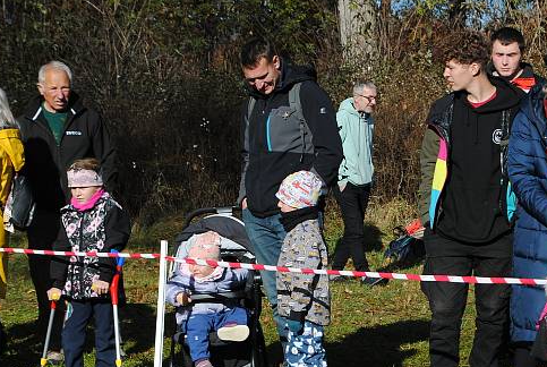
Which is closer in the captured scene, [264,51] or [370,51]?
[264,51]

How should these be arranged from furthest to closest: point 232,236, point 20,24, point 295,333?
point 20,24, point 232,236, point 295,333

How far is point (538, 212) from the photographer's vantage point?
5.39 metres

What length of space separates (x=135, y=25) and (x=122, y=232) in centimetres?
1063

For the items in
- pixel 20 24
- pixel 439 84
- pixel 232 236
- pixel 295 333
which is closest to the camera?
pixel 295 333

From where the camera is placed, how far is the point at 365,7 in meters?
16.1

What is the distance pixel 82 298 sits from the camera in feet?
20.9

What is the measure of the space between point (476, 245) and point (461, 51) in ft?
3.75

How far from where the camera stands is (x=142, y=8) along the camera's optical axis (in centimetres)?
1769

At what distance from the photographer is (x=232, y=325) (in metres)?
6.45

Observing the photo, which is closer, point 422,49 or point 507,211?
point 507,211

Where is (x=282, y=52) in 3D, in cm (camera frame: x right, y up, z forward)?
(17, 253, 1948)

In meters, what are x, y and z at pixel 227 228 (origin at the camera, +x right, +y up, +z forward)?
(-0.32, -0.30, 6.92)

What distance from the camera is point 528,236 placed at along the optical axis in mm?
5545

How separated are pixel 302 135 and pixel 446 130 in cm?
91

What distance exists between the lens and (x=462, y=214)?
593 centimetres

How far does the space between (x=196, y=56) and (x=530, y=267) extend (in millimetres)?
12721

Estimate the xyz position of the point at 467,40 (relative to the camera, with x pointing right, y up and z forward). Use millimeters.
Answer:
(1146, 848, 5931)

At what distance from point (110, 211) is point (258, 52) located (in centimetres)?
139

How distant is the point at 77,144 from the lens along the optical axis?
7.62 m

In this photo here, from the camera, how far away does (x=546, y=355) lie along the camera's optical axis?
5.29 m

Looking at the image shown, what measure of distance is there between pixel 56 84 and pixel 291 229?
2564mm

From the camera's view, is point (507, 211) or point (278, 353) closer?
point (507, 211)
